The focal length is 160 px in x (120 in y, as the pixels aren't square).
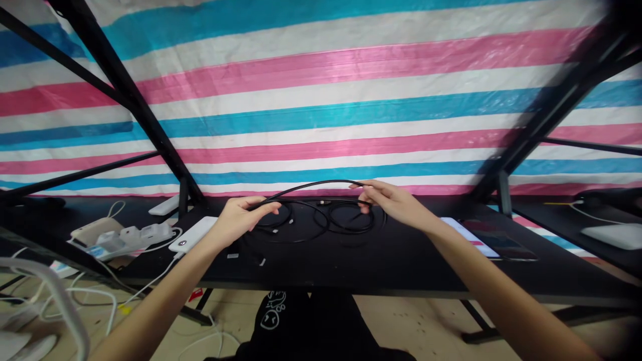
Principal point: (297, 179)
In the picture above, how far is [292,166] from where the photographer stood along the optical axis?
559 millimetres

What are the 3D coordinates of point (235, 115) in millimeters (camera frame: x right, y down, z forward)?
(-178, -245, 453)

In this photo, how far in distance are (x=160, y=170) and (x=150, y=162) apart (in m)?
0.054

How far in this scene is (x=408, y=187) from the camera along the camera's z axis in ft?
2.047

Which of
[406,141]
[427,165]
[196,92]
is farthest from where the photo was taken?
[427,165]

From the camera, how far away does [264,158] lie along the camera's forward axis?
543mm

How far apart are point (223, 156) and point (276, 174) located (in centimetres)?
20.3

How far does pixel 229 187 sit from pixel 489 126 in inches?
36.09

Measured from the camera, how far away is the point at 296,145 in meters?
0.505

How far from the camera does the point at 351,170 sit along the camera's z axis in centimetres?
55.8

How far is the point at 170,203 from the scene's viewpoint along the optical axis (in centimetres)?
62.6

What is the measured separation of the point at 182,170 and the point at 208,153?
0.166m

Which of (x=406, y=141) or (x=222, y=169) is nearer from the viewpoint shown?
(x=406, y=141)

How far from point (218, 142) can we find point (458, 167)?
2.730 feet

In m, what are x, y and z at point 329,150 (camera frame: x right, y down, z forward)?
(0.104, -0.125, 0.507)

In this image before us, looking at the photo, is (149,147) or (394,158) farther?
(149,147)

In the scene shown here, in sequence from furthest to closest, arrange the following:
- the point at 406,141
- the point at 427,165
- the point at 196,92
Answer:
1. the point at 427,165
2. the point at 406,141
3. the point at 196,92

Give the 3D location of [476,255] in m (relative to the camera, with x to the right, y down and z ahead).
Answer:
(0.214, 0.120, 0.188)

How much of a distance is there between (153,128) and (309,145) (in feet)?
1.648

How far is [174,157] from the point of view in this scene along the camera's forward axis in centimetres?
57.2

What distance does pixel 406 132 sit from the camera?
1.551ft

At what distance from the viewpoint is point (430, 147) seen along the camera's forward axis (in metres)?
0.502

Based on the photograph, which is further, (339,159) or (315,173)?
(315,173)
